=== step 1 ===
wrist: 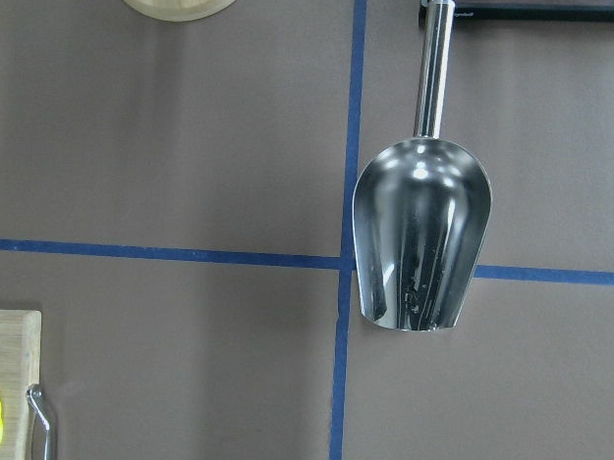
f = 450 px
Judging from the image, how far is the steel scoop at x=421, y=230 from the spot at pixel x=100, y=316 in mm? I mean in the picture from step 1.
Roughly 276 millimetres.
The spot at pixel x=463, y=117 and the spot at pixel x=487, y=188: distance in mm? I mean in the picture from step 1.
It's about 79 millimetres.
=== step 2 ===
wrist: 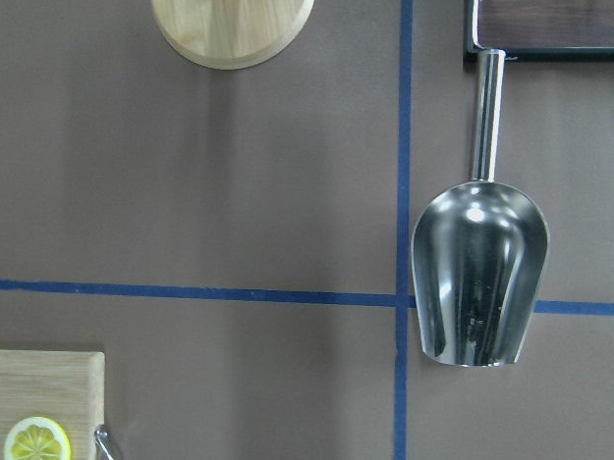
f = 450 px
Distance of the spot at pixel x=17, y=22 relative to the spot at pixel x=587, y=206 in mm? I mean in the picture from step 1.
Close to 513 millimetres.
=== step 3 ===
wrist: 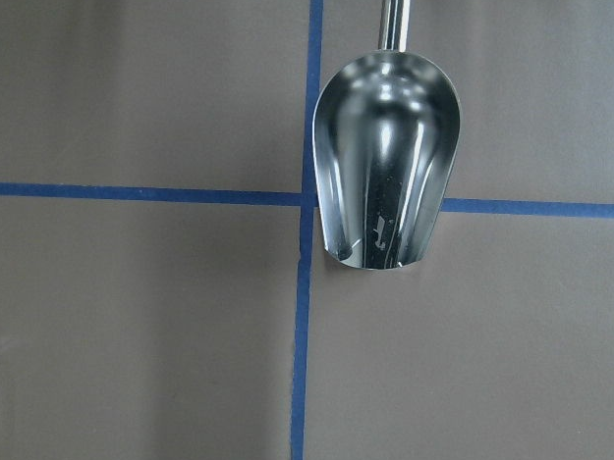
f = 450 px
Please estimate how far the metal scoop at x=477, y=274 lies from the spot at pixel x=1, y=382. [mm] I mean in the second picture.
Approximately 415 millimetres.
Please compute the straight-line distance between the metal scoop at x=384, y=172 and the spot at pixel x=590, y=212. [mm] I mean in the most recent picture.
I'd say 161 millimetres.
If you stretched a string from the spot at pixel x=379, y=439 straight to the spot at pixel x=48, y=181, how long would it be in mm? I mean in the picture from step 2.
It's about 376 millimetres.
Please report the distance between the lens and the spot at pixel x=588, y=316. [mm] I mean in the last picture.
The camera is 331 millimetres from the spot at pixel x=588, y=316.
